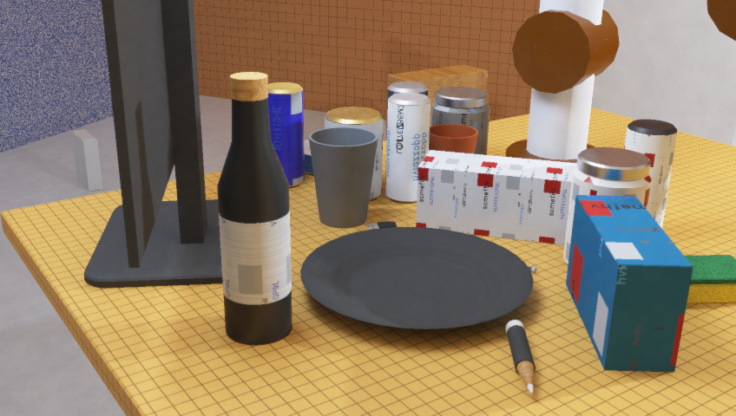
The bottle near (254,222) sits 26.1 inches from the camera.
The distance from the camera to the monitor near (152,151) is 27.8 inches.
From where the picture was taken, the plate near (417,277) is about 32.5 inches away.
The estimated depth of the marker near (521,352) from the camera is 26.4 inches.
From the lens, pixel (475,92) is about 44.7 inches away.
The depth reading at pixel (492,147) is 49.9 inches.
